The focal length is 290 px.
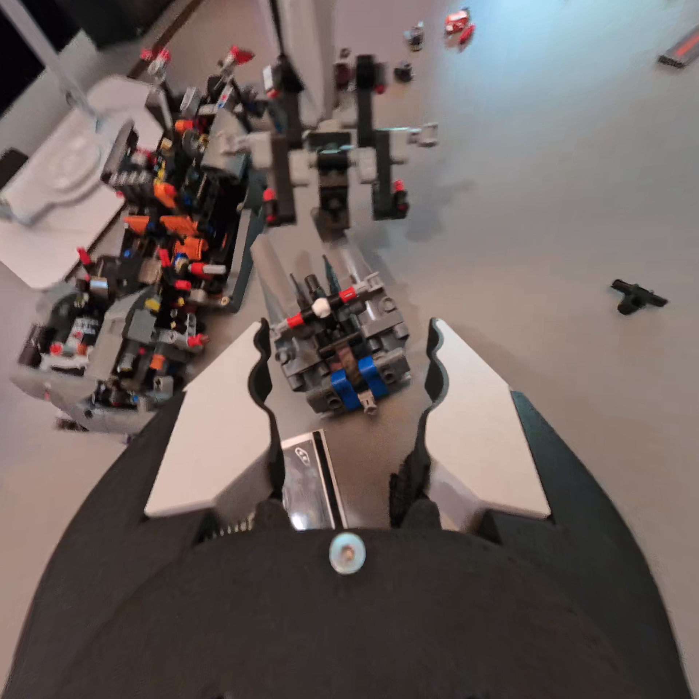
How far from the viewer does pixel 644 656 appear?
0.042 metres

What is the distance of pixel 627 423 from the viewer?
0.138m

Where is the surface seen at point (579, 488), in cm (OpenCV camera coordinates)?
(4.9, 3.0, 6.3)

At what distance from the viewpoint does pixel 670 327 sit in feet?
0.474

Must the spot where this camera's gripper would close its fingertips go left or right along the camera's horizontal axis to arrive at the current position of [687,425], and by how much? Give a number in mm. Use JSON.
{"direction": "right", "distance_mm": 152}

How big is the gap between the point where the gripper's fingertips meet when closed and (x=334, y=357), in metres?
0.022

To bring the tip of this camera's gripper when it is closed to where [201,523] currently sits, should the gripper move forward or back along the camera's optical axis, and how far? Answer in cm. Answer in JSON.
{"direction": "back", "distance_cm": 9.5}

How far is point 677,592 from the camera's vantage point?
11.8 cm

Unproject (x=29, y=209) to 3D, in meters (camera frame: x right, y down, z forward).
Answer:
(-0.314, -0.137, 0.288)

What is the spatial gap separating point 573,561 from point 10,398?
357 mm

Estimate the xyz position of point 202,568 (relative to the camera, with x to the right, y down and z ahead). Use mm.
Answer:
(-24, 35, 47)

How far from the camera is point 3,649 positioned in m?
0.176

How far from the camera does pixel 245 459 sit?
68 mm

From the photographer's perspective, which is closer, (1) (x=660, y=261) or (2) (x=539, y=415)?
(2) (x=539, y=415)

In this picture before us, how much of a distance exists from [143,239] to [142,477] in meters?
0.191

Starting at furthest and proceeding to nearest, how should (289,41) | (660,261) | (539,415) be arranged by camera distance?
1. (660,261)
2. (289,41)
3. (539,415)

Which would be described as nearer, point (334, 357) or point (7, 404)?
point (334, 357)

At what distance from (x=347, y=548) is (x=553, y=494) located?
0.147ft

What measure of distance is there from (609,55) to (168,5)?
47.3 centimetres

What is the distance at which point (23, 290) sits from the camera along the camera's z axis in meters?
0.265

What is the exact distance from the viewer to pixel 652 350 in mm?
144

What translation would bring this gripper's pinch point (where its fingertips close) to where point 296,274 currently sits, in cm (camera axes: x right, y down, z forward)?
(-3.7, -3.7, 5.2)

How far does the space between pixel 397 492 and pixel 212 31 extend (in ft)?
1.571

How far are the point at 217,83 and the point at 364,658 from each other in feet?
1.104

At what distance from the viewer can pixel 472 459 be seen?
2.70 inches

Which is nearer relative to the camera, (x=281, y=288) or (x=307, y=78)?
(x=307, y=78)

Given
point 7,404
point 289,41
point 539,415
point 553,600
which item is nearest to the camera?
point 553,600
